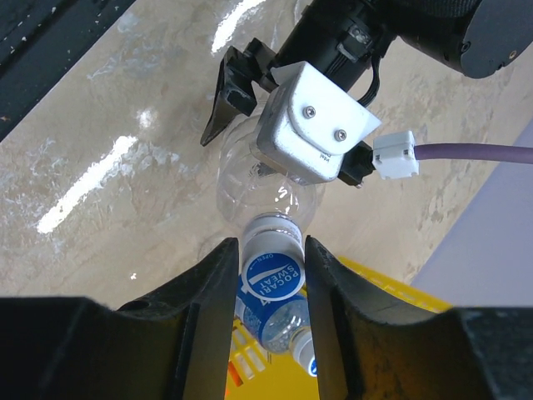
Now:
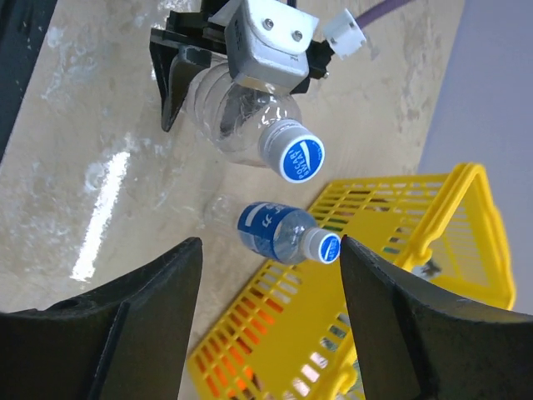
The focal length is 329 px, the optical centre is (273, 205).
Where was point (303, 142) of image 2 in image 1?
moved
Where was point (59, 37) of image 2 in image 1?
[132, 24]
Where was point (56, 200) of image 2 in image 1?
[54, 185]
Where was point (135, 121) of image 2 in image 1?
[171, 133]
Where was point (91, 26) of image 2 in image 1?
[168, 25]
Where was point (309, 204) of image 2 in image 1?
hidden
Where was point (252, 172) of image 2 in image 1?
hidden
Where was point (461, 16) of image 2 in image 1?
[515, 141]
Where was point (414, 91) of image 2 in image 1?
[447, 195]
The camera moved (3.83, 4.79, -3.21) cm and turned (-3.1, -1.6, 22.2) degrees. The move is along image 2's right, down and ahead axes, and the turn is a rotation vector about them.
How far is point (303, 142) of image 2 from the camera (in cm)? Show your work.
Match in image 1: it moved, so can't triangulate
Depth ≈ 17.5 cm
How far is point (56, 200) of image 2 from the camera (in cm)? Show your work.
Match in image 1: (54, 185)
Lens distortion: small
With the camera's turn undone = (54, 185) rotated by (3.1, 1.6, -22.2) degrees = (72, 249)
Disparity in y = 249 − 200 = 49 px
Pixels from centre = 249 − 205 = 44 px
Depth = (focal length × move down − pixels from centre × move ahead) ÷ disparity = (329 × 4.79 − 44 × (-3.21)) ÷ 49 = (1575.91 − (-141.24)) ÷ 49 = 1717.15 ÷ 49 = 35.0 cm
